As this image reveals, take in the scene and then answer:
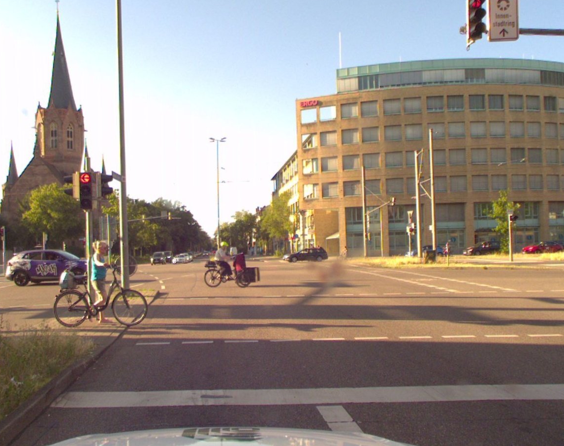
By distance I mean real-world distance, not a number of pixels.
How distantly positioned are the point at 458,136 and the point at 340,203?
673 inches

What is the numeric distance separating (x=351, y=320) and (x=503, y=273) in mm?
14377

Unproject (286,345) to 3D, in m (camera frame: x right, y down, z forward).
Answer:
(0.03, 1.82, 7.15)

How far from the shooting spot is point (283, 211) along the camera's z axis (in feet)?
259

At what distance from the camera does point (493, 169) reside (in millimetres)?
67628

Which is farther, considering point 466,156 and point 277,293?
point 466,156

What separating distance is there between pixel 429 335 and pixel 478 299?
560 centimetres

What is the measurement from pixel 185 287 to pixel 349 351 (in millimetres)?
11023

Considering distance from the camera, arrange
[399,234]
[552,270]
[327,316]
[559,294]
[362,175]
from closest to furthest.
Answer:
[327,316] → [559,294] → [552,270] → [362,175] → [399,234]

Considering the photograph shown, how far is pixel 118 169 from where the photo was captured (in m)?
13.9

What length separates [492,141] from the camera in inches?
2670

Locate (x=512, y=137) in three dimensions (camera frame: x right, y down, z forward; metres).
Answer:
(29.55, -10.93, 68.52)

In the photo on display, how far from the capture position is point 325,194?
67895mm

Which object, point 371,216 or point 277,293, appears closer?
point 277,293

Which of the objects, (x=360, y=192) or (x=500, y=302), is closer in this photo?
(x=500, y=302)

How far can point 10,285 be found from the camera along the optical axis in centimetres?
2015

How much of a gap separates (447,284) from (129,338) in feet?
40.3

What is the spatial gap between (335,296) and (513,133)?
63.3 metres

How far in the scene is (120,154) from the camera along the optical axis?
14093mm

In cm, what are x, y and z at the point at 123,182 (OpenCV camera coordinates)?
(-486, -119, 1401)

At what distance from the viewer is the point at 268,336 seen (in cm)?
787

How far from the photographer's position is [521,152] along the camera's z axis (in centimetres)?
6901

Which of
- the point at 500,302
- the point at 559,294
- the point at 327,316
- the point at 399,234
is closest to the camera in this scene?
the point at 327,316
